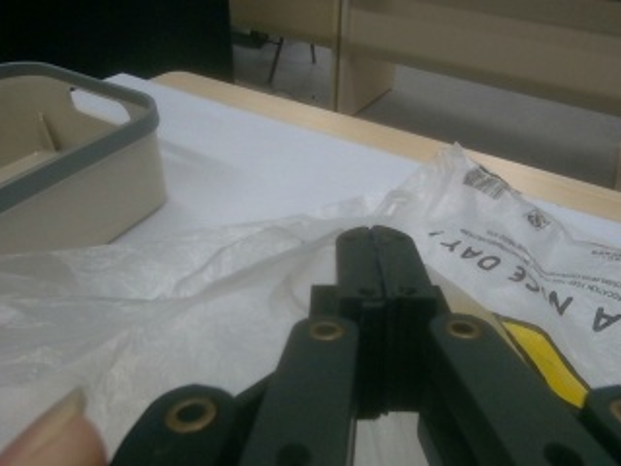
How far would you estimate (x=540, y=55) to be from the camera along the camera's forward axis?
139.7 centimetres

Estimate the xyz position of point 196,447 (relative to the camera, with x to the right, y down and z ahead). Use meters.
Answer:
(-0.013, 0.026, 0.051)

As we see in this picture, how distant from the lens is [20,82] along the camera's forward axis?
0.41 meters

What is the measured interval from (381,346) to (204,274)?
0.26 meters

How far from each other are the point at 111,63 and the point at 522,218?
47.62 inches

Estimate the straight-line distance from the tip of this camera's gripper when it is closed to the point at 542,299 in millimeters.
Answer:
206

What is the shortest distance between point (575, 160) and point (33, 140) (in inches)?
80.63

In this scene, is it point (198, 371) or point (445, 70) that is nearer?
point (198, 371)

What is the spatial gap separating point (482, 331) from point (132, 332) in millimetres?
259

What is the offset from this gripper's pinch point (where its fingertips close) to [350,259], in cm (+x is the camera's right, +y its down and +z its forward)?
(-0.6, -0.1, -1.5)

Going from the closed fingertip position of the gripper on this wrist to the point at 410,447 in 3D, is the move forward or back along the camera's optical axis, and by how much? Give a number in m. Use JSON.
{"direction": "forward", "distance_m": 0.112}

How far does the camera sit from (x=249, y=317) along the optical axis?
11.38 inches

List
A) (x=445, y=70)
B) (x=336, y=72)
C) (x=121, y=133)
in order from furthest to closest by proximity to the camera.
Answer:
1. (x=336, y=72)
2. (x=445, y=70)
3. (x=121, y=133)

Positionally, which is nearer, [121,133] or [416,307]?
[416,307]

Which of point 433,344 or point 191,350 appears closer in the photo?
point 433,344

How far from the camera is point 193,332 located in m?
0.28

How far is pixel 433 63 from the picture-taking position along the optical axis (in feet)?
5.30

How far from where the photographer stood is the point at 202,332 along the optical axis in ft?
0.91

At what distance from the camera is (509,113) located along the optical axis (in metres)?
2.19

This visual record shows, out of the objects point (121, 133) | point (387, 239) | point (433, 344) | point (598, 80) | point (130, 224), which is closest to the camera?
point (433, 344)

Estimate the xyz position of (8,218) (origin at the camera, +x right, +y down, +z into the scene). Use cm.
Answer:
(-18.2, -0.9, 26.4)

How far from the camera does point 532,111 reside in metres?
2.21

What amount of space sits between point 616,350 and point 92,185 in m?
0.35

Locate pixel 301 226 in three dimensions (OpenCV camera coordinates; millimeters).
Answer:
(-7, -6, 359)

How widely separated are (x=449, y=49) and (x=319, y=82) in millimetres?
963

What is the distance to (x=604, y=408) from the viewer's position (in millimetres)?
53

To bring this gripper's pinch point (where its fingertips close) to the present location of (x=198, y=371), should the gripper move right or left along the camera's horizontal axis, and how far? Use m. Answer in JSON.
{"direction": "left", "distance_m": 0.082}
